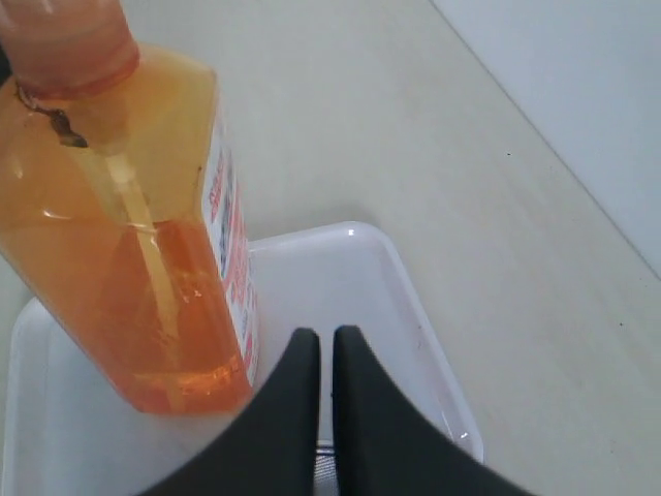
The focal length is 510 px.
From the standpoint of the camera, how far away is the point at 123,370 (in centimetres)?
24.1

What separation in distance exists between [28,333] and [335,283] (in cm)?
20.5

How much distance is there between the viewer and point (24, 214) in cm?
16.3

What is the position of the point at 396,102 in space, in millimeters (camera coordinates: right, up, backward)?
(66, 120, -499)

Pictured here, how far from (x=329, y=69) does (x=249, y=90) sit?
8.8cm

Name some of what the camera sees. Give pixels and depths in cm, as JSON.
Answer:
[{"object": "bottle", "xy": [114, 247], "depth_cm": 17.2}]

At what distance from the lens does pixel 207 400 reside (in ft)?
0.956

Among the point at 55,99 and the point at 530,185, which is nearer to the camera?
the point at 55,99

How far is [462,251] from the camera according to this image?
392mm

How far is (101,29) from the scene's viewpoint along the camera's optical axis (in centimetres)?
14.4

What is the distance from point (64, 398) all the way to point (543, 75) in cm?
45.0

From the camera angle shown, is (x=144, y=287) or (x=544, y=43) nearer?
(x=144, y=287)

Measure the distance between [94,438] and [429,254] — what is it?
252 millimetres

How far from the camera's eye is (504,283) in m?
0.376

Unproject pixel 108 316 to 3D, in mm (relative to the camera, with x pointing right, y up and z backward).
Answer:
(-86, -36, -201)

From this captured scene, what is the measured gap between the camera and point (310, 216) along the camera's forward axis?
407mm

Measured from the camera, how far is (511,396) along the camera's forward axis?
1.066 ft
